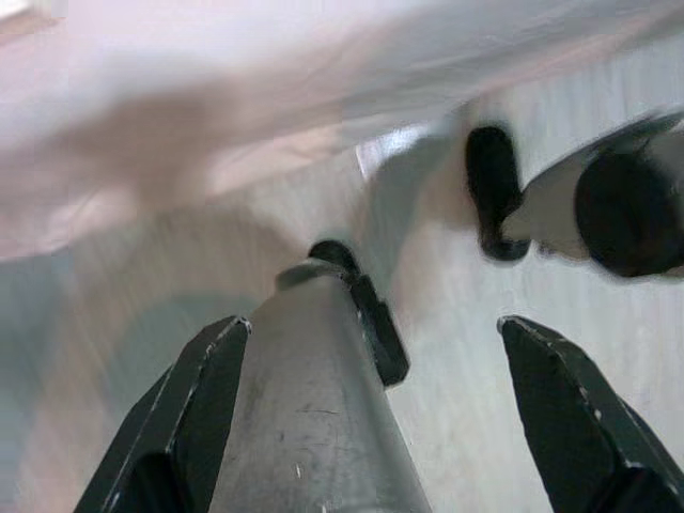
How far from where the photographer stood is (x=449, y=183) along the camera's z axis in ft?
2.000

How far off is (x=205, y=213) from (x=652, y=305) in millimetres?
681

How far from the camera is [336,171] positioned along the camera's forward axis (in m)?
0.593

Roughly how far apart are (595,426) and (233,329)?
3.05 inches

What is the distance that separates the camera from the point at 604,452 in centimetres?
7.0

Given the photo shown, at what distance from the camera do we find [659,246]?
0.775 feet

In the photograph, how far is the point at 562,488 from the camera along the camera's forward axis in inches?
3.25

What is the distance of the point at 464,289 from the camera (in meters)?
0.642

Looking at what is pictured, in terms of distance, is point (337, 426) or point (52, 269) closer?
point (337, 426)

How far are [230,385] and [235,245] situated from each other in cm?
53.0

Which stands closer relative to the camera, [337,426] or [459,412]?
[337,426]

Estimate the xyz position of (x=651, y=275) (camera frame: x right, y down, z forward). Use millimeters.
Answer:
(183, 11, 254)

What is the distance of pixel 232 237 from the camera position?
1.999 ft

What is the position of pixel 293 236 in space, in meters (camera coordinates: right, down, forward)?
(-0.070, -0.028, 0.611)

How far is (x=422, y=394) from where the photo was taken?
0.671 meters

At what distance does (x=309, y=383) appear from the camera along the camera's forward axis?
0.145 m

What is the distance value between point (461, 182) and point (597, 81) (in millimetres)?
231

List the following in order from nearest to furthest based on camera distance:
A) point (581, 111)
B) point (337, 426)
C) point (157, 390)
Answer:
point (157, 390) < point (337, 426) < point (581, 111)

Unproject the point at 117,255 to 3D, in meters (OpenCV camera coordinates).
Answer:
(-0.315, -0.001, 0.603)

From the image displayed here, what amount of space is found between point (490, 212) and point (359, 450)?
46.8 cm

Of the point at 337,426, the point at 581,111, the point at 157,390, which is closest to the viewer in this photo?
the point at 157,390

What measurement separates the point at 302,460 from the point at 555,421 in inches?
2.54

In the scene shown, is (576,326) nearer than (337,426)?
No
